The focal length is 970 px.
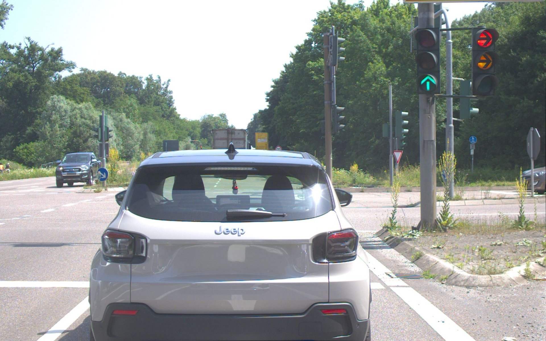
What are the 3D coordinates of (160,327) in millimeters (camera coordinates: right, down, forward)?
(-625, 902, 5515)

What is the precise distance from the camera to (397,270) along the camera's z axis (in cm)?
1293

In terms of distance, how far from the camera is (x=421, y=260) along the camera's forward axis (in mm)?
13553

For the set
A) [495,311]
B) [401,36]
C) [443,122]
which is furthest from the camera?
[401,36]

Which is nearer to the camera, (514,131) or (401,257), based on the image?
(401,257)

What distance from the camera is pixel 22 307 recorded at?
9.54 meters

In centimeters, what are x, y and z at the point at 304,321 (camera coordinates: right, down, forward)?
(19, 88, 557)

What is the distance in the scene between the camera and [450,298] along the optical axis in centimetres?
1038

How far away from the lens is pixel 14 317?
897 centimetres

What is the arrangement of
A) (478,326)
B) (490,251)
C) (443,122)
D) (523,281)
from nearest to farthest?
(478,326) < (523,281) < (490,251) < (443,122)

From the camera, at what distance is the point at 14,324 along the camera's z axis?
857 centimetres

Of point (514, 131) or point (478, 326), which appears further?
point (514, 131)

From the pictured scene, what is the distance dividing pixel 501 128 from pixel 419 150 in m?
9.12

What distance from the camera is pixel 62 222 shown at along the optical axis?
2124 cm

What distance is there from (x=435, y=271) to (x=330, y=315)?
7.16 meters

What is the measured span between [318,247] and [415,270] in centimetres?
750

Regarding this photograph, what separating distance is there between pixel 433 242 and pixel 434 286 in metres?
3.99

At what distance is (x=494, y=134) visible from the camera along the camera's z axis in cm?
5846

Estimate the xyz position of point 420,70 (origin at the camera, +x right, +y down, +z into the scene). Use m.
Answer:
(9.73, -6.29, 63.47)

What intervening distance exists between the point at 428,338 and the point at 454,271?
3767 mm

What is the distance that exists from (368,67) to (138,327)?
65.5 m

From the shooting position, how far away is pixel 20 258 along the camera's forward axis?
45.8 ft

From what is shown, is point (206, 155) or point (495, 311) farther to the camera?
point (495, 311)
